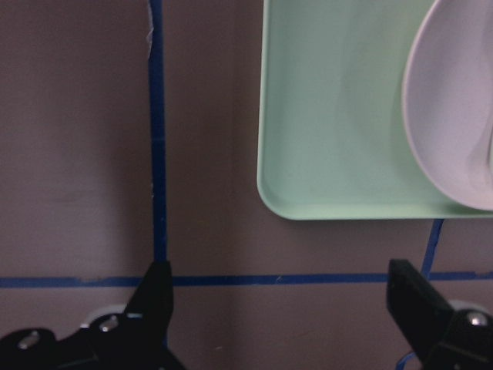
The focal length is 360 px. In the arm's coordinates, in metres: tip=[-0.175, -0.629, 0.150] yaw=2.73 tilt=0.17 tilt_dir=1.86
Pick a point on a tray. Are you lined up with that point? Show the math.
Tray: pixel (336, 159)
Spot straight below the gripper: (252, 179)
Gap right in the image: about 0.066 m
Gap up in the image: about 0.011 m
Image right, in the arm's axes = (cos(yaw), sin(yaw)) = (cos(2.73), sin(2.73)) = (-0.916, 0.400)
Image up, in the arm's axes = (-sin(yaw), cos(yaw)) = (-0.400, -0.916)
Move = gap right * image right + gap up * image up = 0.066 * (-0.916, 0.400) + 0.011 * (-0.400, -0.916) = (-0.065, 0.016) m
Goal = tip + move = (-0.175, -0.629) + (-0.065, 0.016) = (-0.240, -0.613) m
Distance to move = sqrt((-0.065)^2 + 0.016^2) = 0.067 m
Lined up (within 0.02 m)? 0.067 >= 0.02, so no
